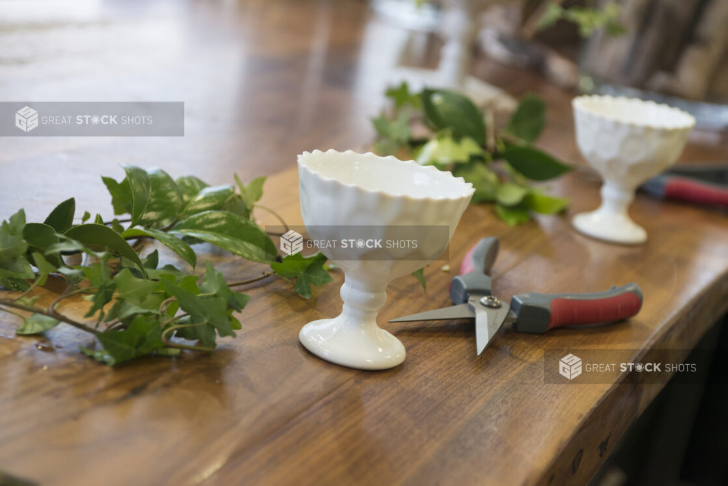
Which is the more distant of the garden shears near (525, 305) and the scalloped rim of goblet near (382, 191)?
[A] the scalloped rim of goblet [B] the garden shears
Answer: B
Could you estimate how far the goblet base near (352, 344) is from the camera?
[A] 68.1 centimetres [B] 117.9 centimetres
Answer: A
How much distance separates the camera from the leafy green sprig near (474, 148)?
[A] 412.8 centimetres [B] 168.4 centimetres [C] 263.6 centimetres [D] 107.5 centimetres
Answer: D
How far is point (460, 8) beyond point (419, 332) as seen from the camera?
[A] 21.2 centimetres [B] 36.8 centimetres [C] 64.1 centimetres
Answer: C
